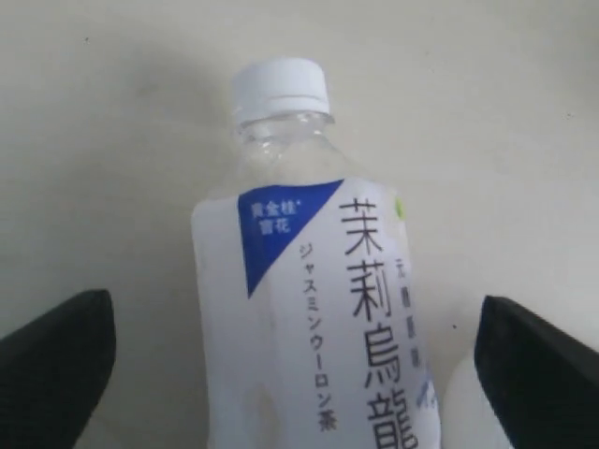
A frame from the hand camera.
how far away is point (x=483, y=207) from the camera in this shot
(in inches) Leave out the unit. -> 7.4
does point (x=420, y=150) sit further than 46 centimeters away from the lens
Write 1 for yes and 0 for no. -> 0
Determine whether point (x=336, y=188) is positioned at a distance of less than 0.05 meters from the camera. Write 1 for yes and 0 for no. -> 0
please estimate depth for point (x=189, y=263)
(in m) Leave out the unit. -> 0.170
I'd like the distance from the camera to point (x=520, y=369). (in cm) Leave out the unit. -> 10.0
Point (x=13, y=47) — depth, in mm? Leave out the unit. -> 171
